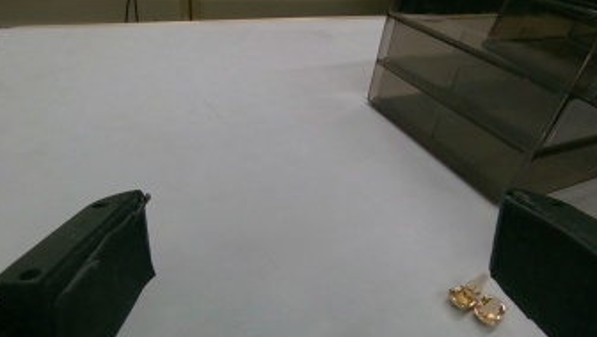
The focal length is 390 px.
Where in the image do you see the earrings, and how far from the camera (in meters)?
[477,304], 0.171 meters

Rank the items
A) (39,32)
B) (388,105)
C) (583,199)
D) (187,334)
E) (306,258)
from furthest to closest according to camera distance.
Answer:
(39,32) > (388,105) > (583,199) > (306,258) > (187,334)

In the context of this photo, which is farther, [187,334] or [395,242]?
[395,242]

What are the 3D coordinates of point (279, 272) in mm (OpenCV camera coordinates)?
(-8, 46, 169)

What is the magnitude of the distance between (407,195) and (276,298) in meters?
0.11

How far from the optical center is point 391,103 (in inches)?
11.95

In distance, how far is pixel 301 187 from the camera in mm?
220

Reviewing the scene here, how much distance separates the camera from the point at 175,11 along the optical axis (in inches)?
48.09

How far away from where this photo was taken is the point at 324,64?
38.1 centimetres

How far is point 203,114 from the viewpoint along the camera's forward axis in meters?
0.27

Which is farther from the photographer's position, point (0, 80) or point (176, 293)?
point (0, 80)

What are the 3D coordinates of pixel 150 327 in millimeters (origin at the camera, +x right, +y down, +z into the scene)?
(-55, 59, 139)

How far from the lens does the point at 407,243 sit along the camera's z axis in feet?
0.64

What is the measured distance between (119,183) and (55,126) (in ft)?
0.27

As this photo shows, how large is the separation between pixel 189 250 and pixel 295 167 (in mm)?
89

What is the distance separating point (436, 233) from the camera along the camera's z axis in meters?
0.21

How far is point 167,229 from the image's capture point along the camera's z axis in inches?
7.04

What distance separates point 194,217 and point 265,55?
23.7 cm
